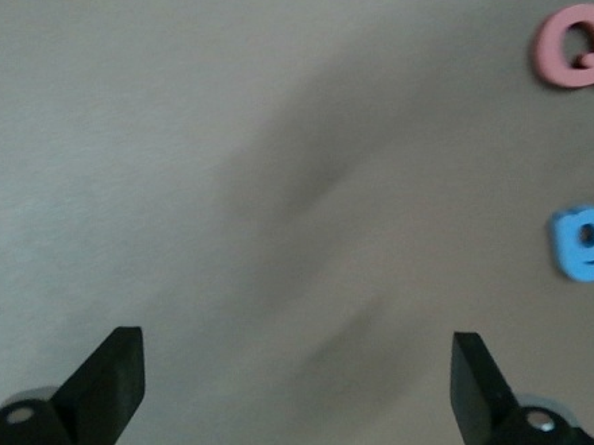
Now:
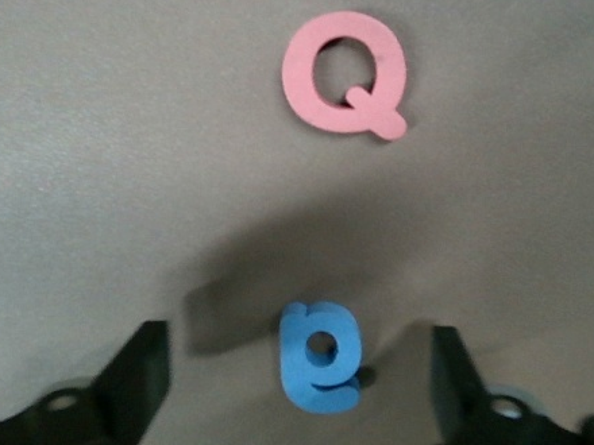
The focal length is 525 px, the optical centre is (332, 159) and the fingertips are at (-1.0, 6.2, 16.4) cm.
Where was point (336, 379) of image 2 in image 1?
out of view
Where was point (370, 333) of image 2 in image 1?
out of view
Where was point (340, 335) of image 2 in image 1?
out of view
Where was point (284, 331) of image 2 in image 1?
[557, 231]
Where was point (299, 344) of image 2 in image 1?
[569, 236]
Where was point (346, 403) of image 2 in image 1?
out of view
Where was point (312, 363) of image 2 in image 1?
[582, 246]
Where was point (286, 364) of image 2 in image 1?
[563, 252]
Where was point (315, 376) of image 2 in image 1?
[585, 256]
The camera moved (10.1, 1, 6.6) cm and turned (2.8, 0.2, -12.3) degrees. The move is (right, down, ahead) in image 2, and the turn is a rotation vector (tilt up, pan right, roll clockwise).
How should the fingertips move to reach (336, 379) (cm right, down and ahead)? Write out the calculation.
In image 1: out of view, so can't triangulate
Depth: about 15.4 cm
Right of the camera = (x - centre x) * depth / focal length = (336 - 332) * 15.4 / 525 = 0.1 cm
Down from the camera = (y - centre y) * depth / focal length = (379 - 159) * 15.4 / 525 = 6.5 cm
From the fingertips = (right, down, depth) - fingertips = (0.1, 6.5, 15.4) - (-1.0, 6.2, 16.4) = (1.1, 0.3, -1.0) cm
Would closing now pinch that exact spot? yes
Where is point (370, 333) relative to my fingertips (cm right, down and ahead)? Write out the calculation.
In image 1: out of view, so can't triangulate
Depth: about 16.0 cm
Right of the camera = (x - centre x) * depth / focal length = (370 - 332) * 16.0 / 525 = 1.2 cm
Down from the camera = (y - centre y) * depth / focal length = (333 - 159) * 16.0 / 525 = 5.3 cm
From the fingertips = (right, down, depth) - fingertips = (1.2, 5.3, 16.0) - (-1.0, 6.2, 16.4) = (2.2, -0.9, -0.4) cm
Would closing now pinch that exact spot? maybe
